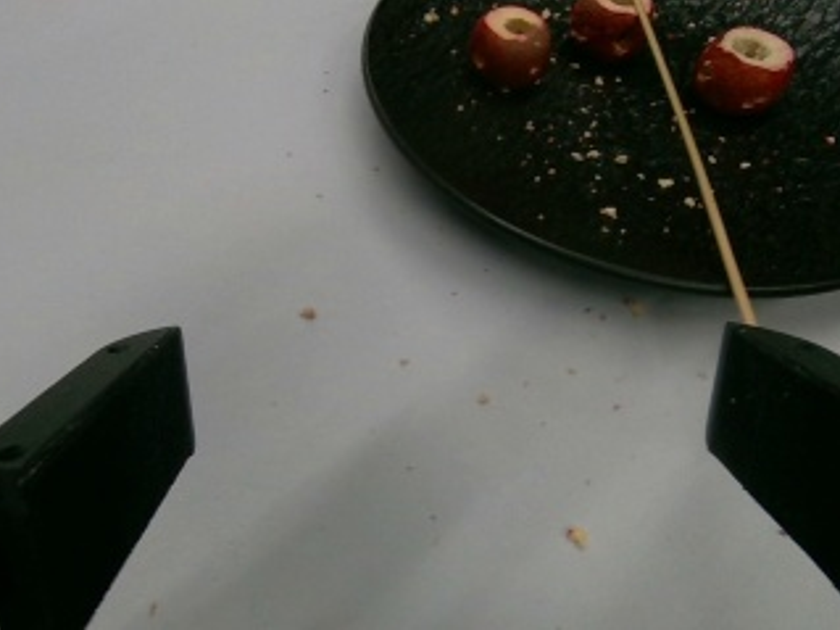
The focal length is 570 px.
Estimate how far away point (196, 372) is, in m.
0.159
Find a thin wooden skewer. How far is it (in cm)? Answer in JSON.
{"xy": [733, 267], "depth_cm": 15.5}
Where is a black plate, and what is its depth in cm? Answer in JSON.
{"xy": [825, 170], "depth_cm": 18.8}
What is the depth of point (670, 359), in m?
0.163
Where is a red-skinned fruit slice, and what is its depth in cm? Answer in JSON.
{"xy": [512, 38], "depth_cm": 19.8}
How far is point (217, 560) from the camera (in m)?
0.133
